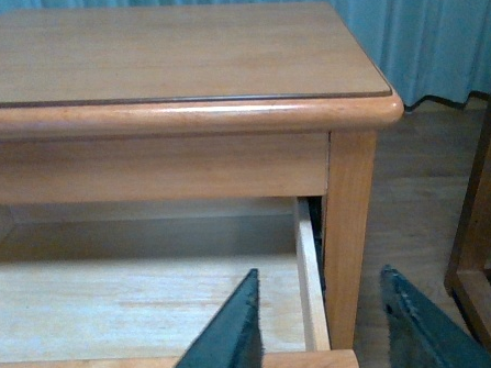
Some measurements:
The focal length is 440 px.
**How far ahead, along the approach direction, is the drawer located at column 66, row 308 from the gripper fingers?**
8.7 in

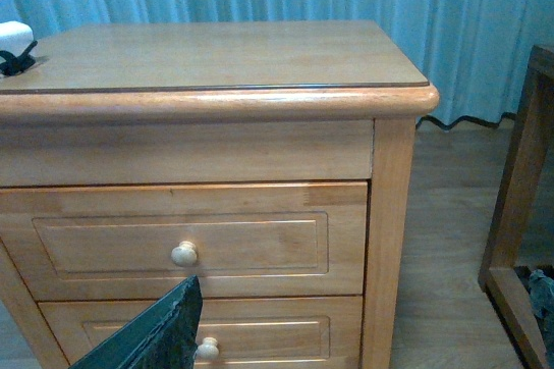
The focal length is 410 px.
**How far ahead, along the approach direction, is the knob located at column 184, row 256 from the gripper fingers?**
9.4 in

